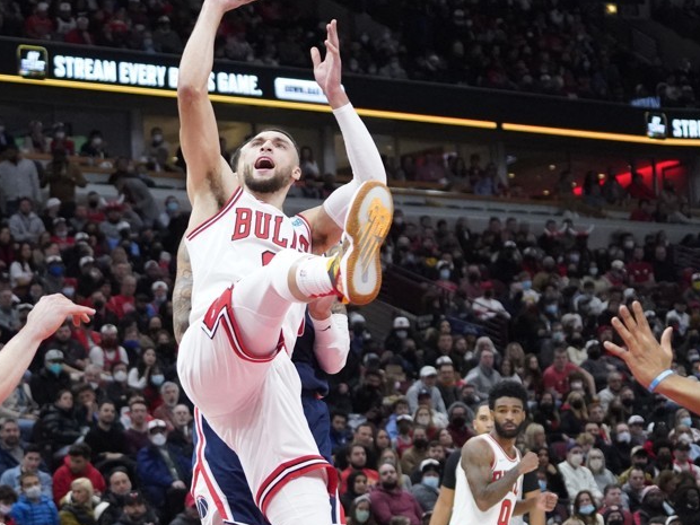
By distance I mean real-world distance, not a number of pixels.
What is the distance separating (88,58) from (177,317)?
19.6 metres

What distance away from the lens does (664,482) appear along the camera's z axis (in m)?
16.8

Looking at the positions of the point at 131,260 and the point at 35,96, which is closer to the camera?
the point at 131,260

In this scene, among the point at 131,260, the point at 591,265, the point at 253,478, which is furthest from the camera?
the point at 591,265

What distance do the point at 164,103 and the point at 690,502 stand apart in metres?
17.3

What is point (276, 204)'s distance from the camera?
21.0 feet

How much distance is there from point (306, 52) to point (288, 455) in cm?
2381

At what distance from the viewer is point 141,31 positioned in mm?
27034

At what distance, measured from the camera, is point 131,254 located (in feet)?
67.8

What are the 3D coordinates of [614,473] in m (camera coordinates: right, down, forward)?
(3.32, 2.65, 18.10)

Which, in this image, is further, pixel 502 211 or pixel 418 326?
pixel 502 211

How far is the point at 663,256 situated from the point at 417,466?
14.3 m

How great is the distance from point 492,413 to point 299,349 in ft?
11.2

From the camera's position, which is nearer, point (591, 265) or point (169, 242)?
point (169, 242)

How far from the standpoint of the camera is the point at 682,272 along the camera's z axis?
29.0 metres

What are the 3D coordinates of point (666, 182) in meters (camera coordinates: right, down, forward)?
(8.08, -2.04, 36.96)

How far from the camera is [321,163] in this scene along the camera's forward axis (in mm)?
32666

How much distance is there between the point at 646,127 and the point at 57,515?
23.1m

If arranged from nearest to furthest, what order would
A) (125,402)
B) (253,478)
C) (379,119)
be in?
(253,478)
(125,402)
(379,119)

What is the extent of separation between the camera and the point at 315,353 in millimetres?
6741

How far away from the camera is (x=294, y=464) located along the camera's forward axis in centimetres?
585

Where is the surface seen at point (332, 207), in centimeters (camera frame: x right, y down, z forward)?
(-8, -25, 659)

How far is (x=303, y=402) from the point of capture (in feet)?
21.5
